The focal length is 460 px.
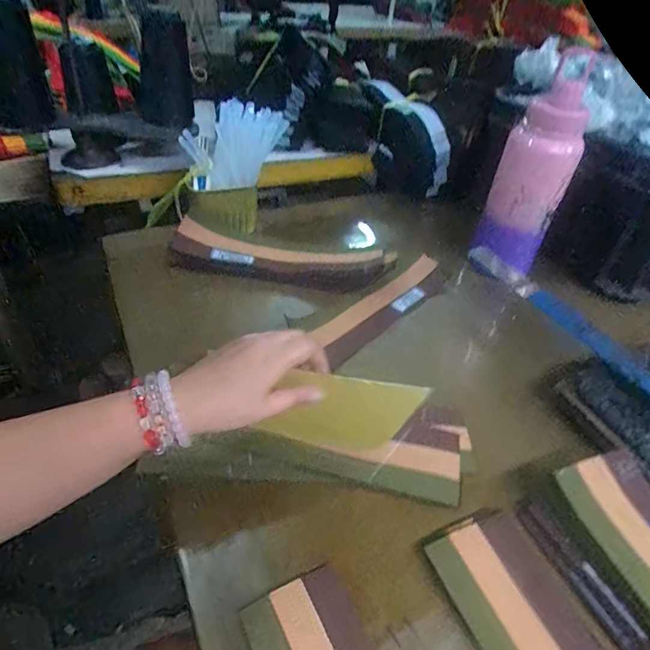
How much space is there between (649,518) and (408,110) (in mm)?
707

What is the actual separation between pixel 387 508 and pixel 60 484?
0.26m

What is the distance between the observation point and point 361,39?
2.17 metres

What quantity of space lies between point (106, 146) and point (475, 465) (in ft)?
2.20

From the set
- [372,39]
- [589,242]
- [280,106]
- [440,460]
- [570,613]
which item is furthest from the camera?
[372,39]

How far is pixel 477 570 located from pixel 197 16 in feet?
3.44

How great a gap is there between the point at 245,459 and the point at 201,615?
0.12 meters

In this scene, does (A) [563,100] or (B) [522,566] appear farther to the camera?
(A) [563,100]

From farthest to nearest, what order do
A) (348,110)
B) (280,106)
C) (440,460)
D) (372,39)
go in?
(372,39) → (348,110) → (280,106) → (440,460)

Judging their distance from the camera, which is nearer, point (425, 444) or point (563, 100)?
point (425, 444)

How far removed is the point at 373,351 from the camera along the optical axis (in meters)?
0.57

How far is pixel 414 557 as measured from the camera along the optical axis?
0.37 metres

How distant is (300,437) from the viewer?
1.411ft

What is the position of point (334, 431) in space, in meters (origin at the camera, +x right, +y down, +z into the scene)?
(0.009, 0.099, 0.428)

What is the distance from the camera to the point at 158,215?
72.7 cm

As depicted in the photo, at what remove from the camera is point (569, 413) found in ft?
1.54

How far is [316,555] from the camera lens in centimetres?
36.6

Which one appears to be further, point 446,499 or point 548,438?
point 548,438

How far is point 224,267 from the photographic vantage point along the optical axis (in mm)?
633

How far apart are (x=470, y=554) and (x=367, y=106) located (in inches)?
31.05

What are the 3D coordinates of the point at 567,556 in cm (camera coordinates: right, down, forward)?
(19.4, 18.5, 36.7)

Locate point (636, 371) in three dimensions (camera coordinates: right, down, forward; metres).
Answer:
(0.310, 0.046, 0.458)

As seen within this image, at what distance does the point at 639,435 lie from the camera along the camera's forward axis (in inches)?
17.15
